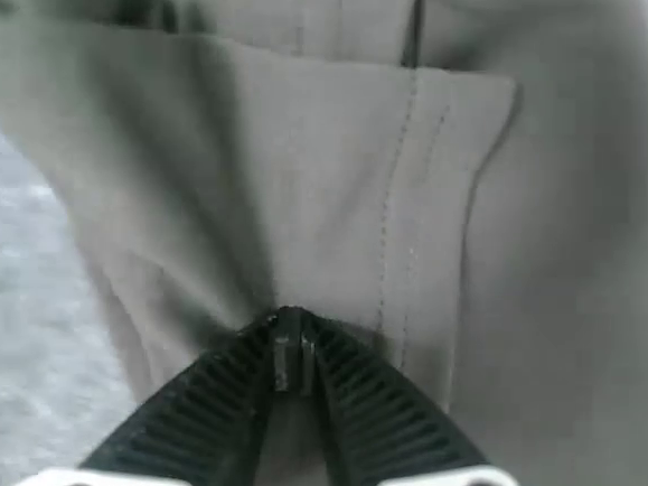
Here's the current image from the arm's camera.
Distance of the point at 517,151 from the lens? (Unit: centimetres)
11.7 centimetres
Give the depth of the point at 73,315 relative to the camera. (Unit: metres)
0.122 metres
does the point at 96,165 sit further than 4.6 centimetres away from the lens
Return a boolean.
true
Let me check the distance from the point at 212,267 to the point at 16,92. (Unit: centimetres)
5.1 centimetres
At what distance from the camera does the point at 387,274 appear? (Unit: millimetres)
123 millimetres
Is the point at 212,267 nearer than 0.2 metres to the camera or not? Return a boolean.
true
